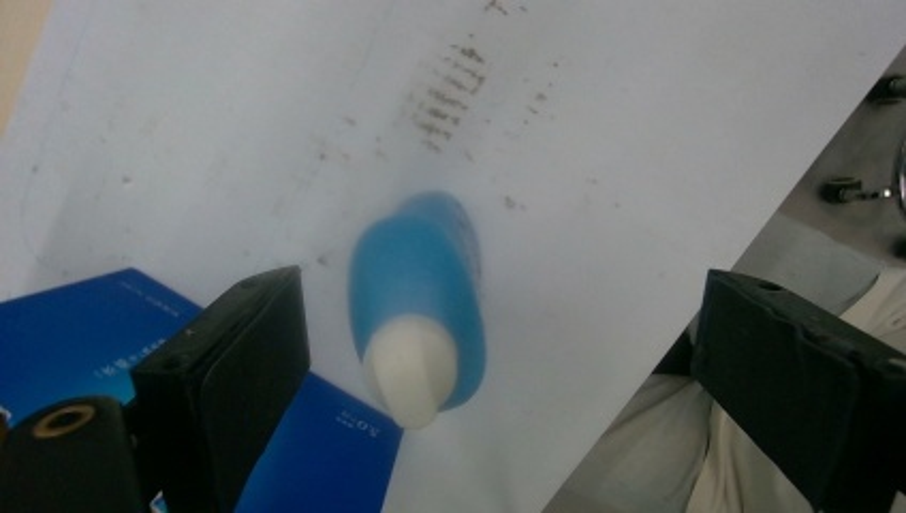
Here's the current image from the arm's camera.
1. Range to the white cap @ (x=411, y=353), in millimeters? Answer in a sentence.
In camera coordinates, the white cap @ (x=411, y=353) has a depth of 153mm.
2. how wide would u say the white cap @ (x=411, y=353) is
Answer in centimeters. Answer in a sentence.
The white cap @ (x=411, y=353) measures 3.0cm across.
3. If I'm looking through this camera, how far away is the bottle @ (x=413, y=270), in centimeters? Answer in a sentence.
The camera sees the bottle @ (x=413, y=270) at a depth of 18.1cm.
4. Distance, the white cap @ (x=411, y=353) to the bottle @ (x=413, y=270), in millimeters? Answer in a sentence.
Measured in 3D, the distance from the white cap @ (x=411, y=353) to the bottle @ (x=413, y=270) is 38mm.
